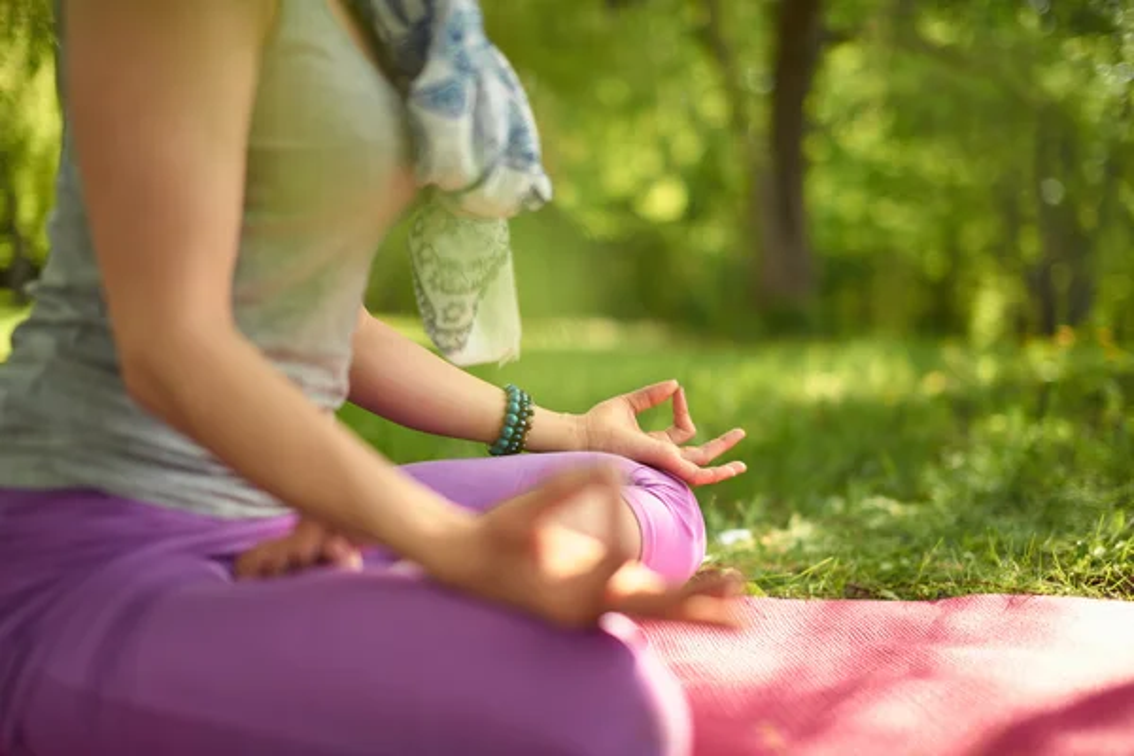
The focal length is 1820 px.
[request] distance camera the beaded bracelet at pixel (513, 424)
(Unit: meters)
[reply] 1.67 m
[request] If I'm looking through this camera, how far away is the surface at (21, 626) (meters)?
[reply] 1.26 m
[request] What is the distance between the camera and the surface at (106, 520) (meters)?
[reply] 1.28 m
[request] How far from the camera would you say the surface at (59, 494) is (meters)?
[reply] 1.29 m
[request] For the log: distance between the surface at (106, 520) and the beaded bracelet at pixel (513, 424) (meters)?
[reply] 0.48 m
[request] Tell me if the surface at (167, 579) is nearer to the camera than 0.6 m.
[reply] No
